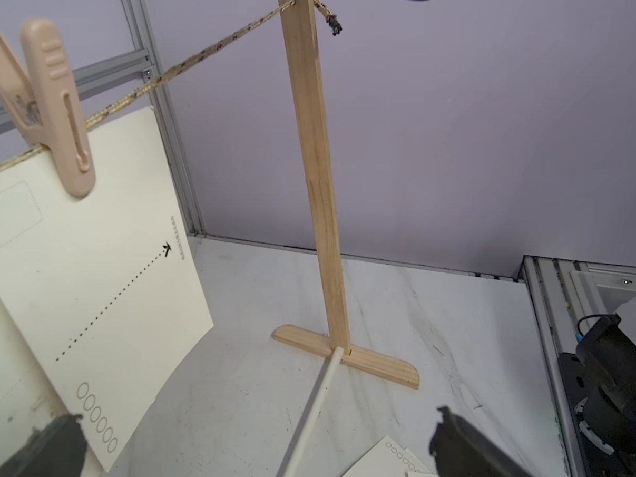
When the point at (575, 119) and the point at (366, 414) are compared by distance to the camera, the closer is the point at (366, 414).
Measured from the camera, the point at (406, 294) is 670 millimeters away.
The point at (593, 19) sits 525 millimeters from the camera.
